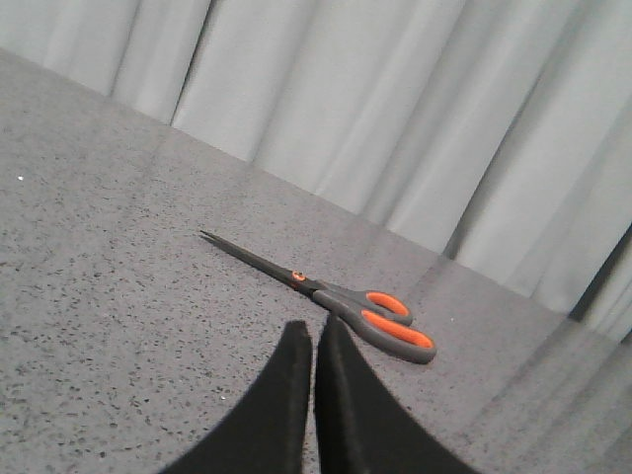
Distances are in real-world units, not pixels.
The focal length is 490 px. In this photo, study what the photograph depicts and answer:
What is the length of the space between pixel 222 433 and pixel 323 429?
0.04 m

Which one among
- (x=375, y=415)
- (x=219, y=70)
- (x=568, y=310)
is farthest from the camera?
(x=568, y=310)

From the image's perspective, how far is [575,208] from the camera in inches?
26.48

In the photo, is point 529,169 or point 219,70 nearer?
point 219,70

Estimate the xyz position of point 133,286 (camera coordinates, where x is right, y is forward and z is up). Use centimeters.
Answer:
(-10.4, 27.8, -3.9)

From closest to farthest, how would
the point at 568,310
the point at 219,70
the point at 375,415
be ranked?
the point at 375,415 → the point at 219,70 → the point at 568,310

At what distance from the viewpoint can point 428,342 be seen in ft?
1.26

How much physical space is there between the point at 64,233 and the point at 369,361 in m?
0.21

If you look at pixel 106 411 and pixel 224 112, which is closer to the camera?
pixel 106 411

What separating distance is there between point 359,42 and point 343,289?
1.088 feet

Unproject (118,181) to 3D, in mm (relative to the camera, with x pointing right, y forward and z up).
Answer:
(-157, 388, 29)

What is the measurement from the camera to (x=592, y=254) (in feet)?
2.39

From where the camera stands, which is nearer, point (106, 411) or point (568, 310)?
point (106, 411)

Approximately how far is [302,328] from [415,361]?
281 mm

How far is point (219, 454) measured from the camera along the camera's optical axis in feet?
0.21

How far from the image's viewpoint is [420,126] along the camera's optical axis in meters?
0.62

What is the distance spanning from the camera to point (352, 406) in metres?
0.08

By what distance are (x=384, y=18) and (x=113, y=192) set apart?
14.95 inches

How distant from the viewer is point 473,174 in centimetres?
64.1

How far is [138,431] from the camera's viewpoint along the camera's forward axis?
7.77 inches

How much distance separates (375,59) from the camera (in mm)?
590

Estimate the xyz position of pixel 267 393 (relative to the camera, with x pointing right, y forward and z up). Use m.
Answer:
(-0.008, 0.081, -0.029)

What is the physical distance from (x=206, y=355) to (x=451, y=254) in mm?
504
